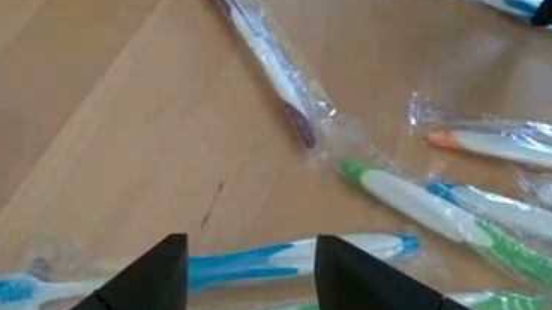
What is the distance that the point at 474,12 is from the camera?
30.6 centimetres

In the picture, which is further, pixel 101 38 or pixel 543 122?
pixel 543 122

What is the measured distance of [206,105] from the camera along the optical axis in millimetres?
227

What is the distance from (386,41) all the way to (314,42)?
42mm

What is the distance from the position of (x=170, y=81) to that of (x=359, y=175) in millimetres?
98

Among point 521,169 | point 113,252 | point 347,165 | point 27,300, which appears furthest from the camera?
point 521,169

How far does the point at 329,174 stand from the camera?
22.6 centimetres

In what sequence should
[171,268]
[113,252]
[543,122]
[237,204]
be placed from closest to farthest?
[171,268] → [113,252] → [237,204] → [543,122]

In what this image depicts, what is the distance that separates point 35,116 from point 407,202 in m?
0.167

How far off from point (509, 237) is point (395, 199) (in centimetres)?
5.2

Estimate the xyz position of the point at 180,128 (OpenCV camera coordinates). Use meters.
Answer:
(-0.044, -0.012, 0.218)

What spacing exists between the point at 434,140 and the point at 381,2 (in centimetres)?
9.3

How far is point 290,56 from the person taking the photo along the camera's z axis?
25.5 centimetres

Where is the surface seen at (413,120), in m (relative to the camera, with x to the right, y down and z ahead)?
(0.067, -0.017, 0.253)

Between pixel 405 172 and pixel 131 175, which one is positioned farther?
pixel 405 172

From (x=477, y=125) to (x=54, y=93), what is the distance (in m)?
0.207

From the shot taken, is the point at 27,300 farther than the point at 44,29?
No

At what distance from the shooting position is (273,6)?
0.885ft

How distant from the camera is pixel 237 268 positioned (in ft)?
0.598

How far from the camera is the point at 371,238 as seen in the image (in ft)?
0.684

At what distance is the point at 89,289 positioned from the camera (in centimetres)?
16.6

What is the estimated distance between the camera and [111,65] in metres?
0.225

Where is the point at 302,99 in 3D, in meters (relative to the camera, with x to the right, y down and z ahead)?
(0.012, -0.026, 0.237)
